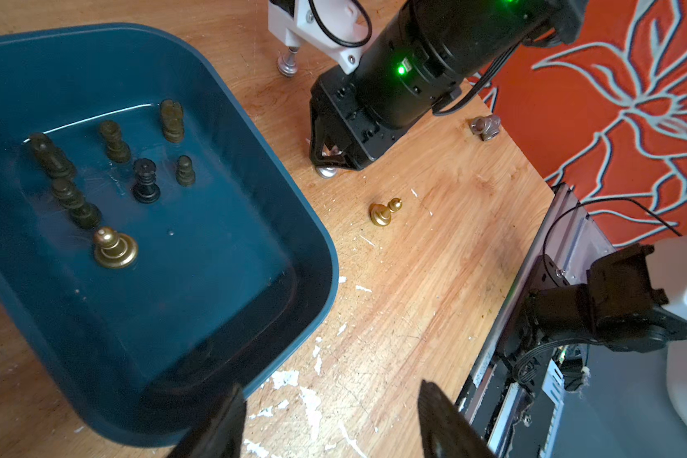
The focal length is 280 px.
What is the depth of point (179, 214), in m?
0.231
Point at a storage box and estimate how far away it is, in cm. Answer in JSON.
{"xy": [271, 192], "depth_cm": 23.0}
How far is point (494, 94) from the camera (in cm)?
54.9
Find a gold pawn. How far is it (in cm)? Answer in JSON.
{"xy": [383, 212], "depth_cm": 30.6}
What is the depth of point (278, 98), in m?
0.313
